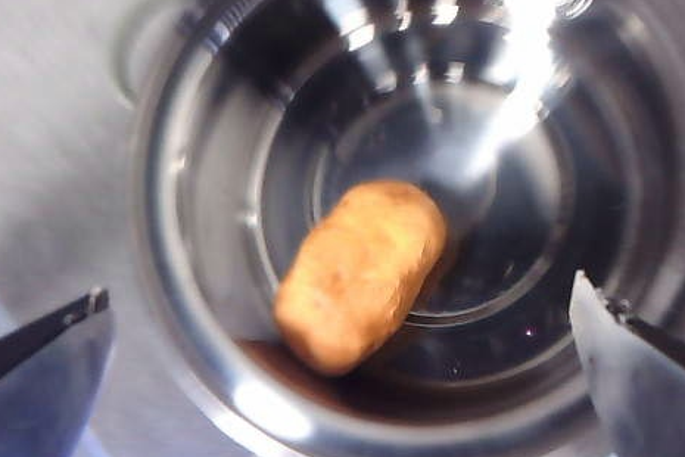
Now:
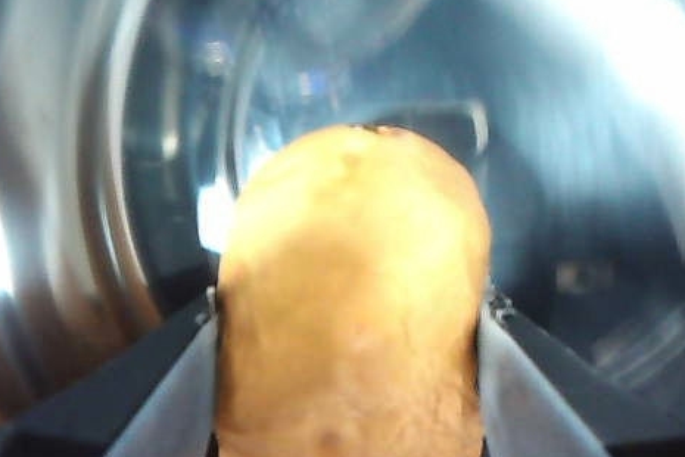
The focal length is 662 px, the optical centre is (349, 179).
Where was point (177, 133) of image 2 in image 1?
[275, 192]
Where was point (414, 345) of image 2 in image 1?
[365, 233]
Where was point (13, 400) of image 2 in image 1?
on the gripper
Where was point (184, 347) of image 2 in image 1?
on the gripper
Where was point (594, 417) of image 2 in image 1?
on the gripper
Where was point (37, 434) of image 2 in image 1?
on the gripper
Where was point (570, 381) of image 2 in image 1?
on the gripper
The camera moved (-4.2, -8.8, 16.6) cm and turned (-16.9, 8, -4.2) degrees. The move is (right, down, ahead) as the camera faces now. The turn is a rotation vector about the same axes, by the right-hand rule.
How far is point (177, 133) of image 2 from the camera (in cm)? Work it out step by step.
In image 1: (275, 192)
Lens distortion: small
With the camera's turn undone = (275, 192) rotated by (16.9, -8, 4.2) degrees = (180, -20)
Parallax in y = -20 - 133 = -153 px
Pixels from centre = -20 - 179 = -199 px
Depth = (focal length × move down - pixels from centre × move ahead) / parallax = (662 × (-8.8) - (-199) × 16.6) / (-153) = (-5825.6 - (-3303.4)) / (-153) = -2522.2 / (-153) = 16.5 cm
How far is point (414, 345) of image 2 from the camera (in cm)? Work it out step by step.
In image 1: (365, 233)
Lens distortion: small
With the camera's turn undone = (365, 233) rotated by (16.9, -8, 4.2) degrees = (274, 33)
Parallax in y = 33 - 345 = -312 px
Pixels from centre = 33 - 179 = -146 px
Depth = (focal length × move down - pixels from centre × move ahead) / parallax = (662 × (-8.8) - (-146) × 16.6) / (-312) = (-5825.6 - (-2423.6)) / (-312) = -3402 / (-312) = 10.9 cm
